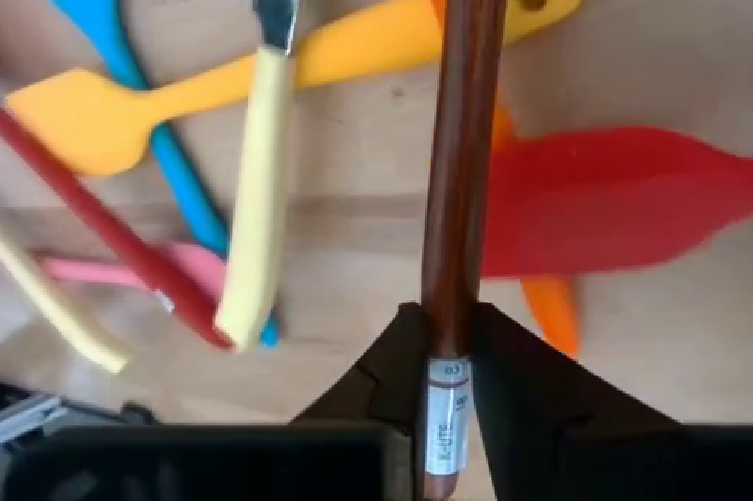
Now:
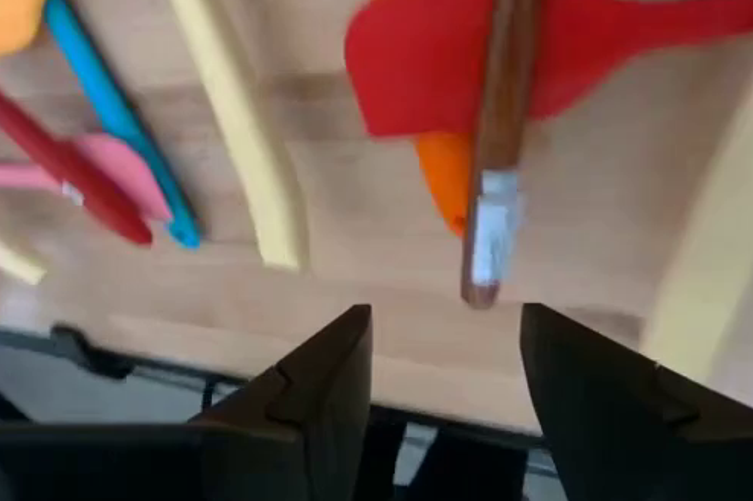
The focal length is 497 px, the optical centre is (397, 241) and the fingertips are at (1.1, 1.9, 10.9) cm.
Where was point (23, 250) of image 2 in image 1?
[106, 339]
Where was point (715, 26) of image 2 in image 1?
out of view
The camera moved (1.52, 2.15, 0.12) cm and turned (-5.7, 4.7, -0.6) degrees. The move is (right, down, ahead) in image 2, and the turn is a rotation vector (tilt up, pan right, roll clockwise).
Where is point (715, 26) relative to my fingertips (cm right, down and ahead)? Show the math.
In image 1: out of view, so can't triangulate
Estimated depth ≈ 10.5 cm
Right of the camera = (x - centre x) * depth / focal length = (715 - 397) * 10.5 / 497 = 6.7 cm
Down from the camera = (y - centre y) * depth / focal length = (26 - 241) * 10.5 / 497 = -4.5 cm
From the fingertips = (right, down, depth) - fingertips = (6.7, -4.5, 10.5) - (1.1, 1.9, 10.9) = (5.6, -6.4, -0.4) cm
Would closing now pinch that exact spot? no
